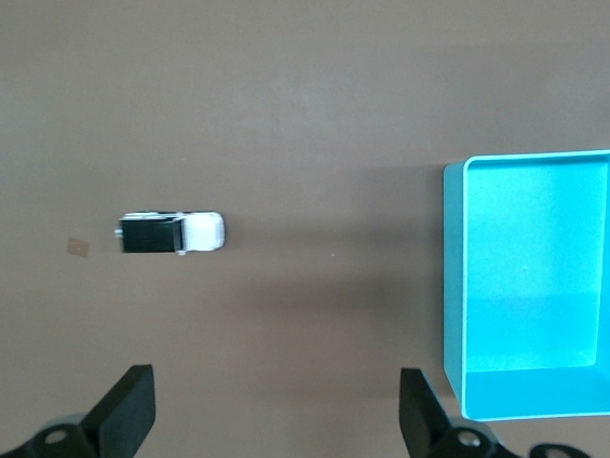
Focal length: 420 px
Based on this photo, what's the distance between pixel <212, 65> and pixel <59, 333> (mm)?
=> 432
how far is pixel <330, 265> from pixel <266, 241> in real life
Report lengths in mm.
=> 95
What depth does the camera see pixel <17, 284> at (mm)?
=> 586
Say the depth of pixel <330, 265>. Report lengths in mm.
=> 576
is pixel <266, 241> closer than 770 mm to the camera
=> yes
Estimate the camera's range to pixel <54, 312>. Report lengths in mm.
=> 592
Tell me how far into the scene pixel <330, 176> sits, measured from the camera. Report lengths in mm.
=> 557
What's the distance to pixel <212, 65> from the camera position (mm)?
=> 536
